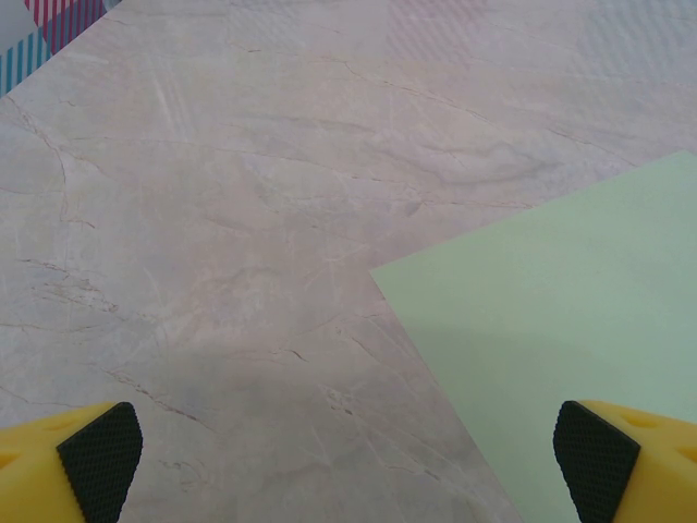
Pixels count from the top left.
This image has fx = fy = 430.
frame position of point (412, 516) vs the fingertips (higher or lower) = lower
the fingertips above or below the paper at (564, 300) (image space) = below
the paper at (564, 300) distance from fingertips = 120 mm
